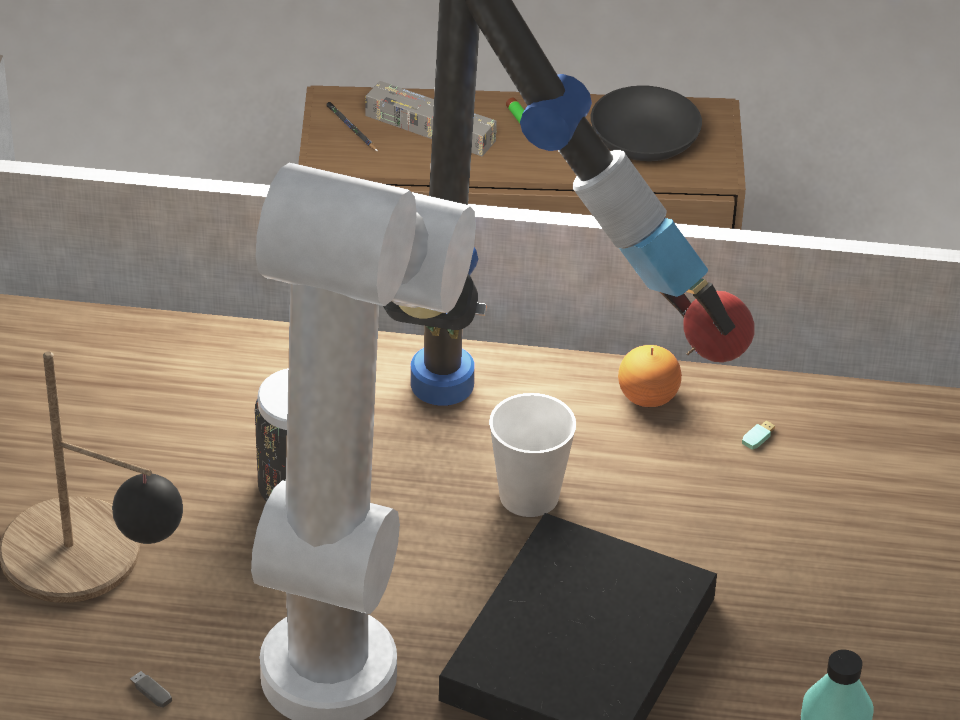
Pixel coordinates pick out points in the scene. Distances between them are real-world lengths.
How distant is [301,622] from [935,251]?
859 millimetres

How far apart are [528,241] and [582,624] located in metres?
0.525

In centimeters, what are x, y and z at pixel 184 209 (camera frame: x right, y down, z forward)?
(-32.6, -16.6, 311.3)

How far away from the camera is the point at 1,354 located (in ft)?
10.014

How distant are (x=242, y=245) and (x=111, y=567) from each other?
48.3 cm

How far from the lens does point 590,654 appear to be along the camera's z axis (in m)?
2.702

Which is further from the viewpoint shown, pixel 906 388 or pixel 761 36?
pixel 761 36

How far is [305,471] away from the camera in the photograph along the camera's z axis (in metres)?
2.507

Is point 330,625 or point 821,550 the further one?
point 821,550

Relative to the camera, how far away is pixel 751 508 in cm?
290.5

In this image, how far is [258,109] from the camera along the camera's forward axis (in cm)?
470.7

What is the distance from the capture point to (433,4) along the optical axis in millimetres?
4940

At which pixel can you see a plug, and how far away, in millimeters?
(758, 435), 2974 millimeters

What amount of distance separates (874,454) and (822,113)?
1.845 m

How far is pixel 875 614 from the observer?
9.186 feet

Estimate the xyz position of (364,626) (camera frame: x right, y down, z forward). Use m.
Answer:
(-0.109, 0.250, 2.653)

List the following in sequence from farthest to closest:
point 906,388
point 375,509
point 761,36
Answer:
point 761,36 > point 906,388 > point 375,509

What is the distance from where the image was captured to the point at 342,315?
2.400m
